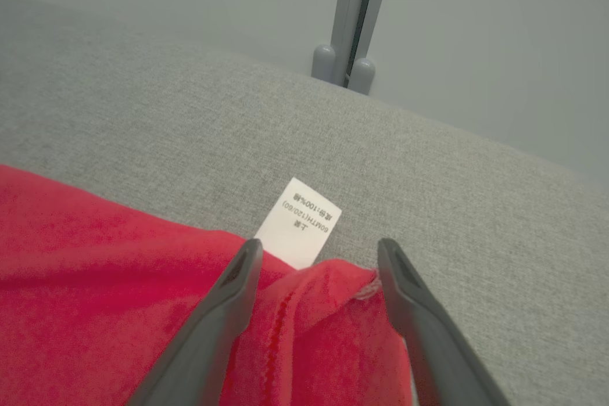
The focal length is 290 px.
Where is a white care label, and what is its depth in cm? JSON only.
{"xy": [303, 218], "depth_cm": 11.4}
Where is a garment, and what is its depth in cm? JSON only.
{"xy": [78, 276], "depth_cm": 9.7}
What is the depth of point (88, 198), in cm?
11.4
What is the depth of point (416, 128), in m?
0.21
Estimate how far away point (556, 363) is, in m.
0.12
